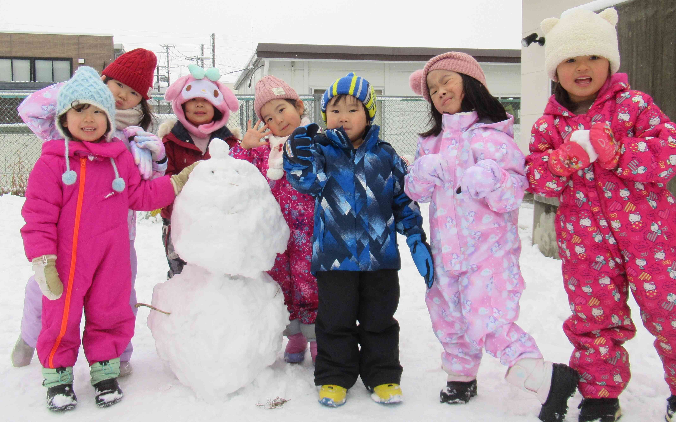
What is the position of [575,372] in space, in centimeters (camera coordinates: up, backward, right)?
(-70, -204, 102)

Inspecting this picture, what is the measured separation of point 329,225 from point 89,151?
1184 mm

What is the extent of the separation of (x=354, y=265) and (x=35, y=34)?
2349 cm

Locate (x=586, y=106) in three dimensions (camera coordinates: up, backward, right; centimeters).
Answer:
(47, -213, 112)

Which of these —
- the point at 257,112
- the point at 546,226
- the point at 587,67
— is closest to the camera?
the point at 587,67

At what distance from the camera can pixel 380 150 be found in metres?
2.35

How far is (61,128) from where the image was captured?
226 centimetres

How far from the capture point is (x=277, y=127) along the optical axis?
264 cm

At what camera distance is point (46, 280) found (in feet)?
6.82

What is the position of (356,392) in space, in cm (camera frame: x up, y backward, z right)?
(-91, -238, 9)

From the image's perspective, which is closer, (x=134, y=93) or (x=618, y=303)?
(x=618, y=303)

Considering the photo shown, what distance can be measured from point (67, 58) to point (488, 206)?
23095mm

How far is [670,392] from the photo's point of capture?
89.7 inches

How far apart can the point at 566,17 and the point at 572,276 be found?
45.4 inches

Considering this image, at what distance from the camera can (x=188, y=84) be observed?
108 inches

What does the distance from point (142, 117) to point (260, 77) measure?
1123 centimetres

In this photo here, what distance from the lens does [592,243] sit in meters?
2.01

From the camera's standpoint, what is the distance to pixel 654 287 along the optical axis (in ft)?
6.23

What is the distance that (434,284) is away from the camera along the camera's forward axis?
2.29 metres

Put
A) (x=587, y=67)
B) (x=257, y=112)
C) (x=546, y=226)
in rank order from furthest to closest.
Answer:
(x=546, y=226) > (x=257, y=112) > (x=587, y=67)

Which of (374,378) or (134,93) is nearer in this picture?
(374,378)

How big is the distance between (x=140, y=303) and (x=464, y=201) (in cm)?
193

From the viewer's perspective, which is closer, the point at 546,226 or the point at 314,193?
the point at 314,193
